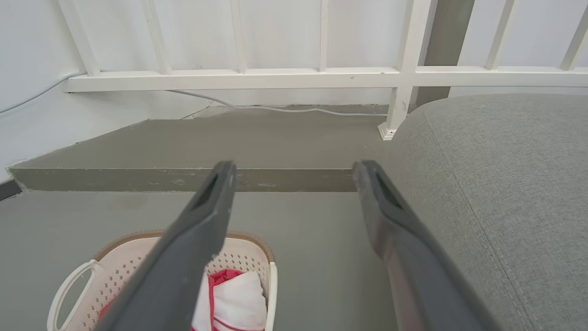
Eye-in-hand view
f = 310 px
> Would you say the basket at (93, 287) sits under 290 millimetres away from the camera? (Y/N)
N.
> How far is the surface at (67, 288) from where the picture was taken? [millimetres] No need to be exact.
408 millimetres.
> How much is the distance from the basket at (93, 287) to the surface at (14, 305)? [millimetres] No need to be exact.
248 millimetres.
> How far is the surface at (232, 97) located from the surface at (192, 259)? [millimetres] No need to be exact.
982 millimetres.
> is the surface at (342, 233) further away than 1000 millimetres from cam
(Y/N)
N.
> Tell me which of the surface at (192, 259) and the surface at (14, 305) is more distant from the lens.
The surface at (14, 305).
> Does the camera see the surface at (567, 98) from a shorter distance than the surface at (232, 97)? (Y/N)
Y.
